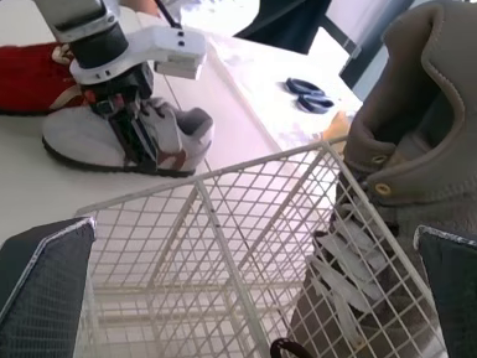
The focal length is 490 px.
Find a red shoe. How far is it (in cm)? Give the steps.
Pixel: (5, 81)
Endpoints: (17, 48), (21, 114)
Size in the image = √((21 − 17)² + (114 − 48)²) = 66 px
Physical size ≈ 6.1 cm
Depth = focal length × physical size / size in the image = 490 × 6.1 / 66 = 45.3 cm
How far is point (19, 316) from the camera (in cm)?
6.7
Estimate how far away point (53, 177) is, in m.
0.43
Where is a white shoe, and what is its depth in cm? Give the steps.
Pixel: (79, 139)
Endpoints: (44, 128), (210, 141)
Size in the image = √((210 − 44)² + (141 − 128)²) = 167 px
Physical size ≈ 15.6 cm
Depth = focal length × physical size / size in the image = 490 × 15.6 / 167 = 45.8 cm
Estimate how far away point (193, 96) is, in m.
0.64
